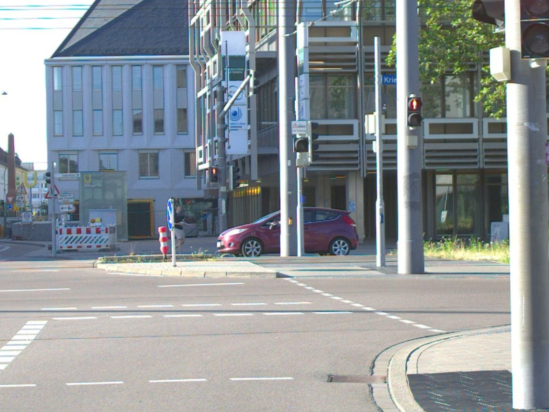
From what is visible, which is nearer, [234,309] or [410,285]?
[234,309]

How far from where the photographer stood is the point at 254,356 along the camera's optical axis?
1554cm

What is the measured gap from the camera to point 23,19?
36786mm

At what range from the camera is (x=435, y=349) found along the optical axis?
16.3 meters

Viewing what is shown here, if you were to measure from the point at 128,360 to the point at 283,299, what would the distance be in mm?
8883

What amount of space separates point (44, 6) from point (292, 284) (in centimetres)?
1050

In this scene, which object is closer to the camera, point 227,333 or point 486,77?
point 227,333

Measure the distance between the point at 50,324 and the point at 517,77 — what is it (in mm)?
50602

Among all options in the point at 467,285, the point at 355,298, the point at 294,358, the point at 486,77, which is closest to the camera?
the point at 294,358

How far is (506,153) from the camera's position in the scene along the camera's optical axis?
67821mm

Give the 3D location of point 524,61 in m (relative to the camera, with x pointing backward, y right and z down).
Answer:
(-66.84, 10.37, -5.95)

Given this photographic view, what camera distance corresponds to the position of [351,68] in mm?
65887

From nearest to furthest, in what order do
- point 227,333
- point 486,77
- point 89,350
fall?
1. point 89,350
2. point 227,333
3. point 486,77

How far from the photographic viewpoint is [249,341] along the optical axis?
56.7 feet

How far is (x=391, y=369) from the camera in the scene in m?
14.6

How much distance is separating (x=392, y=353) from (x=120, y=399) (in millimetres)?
4446

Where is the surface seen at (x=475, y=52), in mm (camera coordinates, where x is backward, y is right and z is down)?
(-67639, 8441, -6404)

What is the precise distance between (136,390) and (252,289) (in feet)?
42.6

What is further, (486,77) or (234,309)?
(486,77)

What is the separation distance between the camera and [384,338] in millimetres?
17636

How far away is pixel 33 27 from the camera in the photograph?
121ft

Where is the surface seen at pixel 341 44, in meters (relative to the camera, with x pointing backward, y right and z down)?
(-66.47, 2.77, -6.66)

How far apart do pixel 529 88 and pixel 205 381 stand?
61972mm
